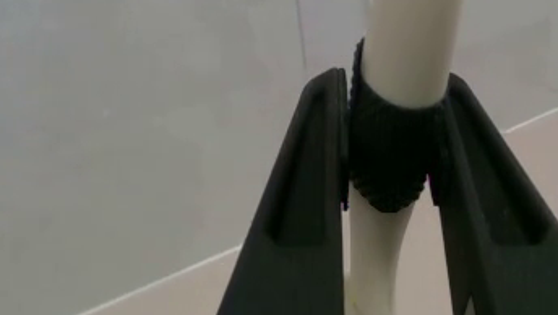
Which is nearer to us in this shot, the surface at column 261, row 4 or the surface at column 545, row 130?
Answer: The surface at column 261, row 4.
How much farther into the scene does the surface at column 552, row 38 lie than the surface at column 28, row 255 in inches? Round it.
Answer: 8 in.
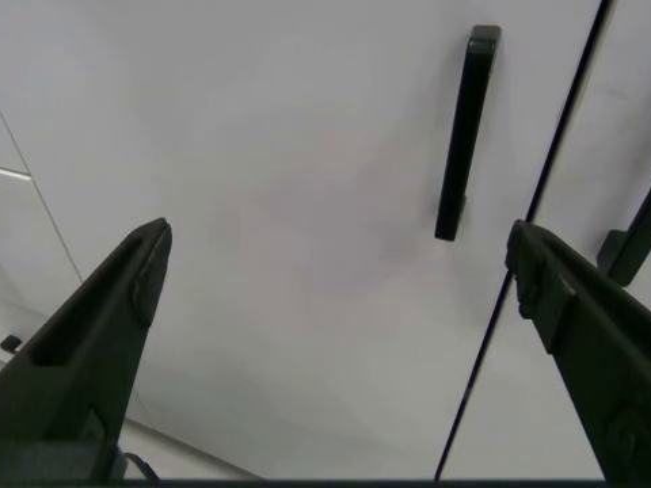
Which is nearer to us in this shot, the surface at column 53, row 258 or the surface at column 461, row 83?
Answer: The surface at column 461, row 83.
